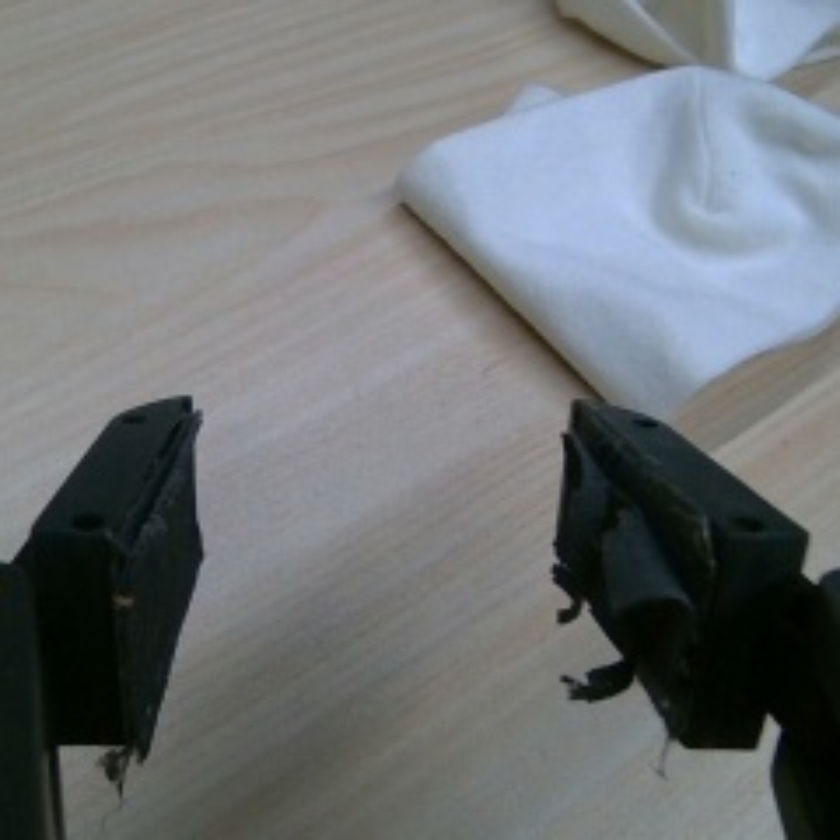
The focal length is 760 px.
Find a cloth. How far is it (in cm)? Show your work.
Location: (666, 204)
Edge pixels: (558, 95), (805, 333)
Span in the image = √((805 − 558)² + (333 − 95)²) = 343 px
True span ≈ 7.9 cm
Depth = focal length × true span ÷ span in the image = 760 × 7.9 ÷ 343 = 17.5 cm
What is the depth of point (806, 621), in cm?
6.9
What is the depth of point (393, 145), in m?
0.198
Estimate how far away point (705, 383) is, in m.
0.152
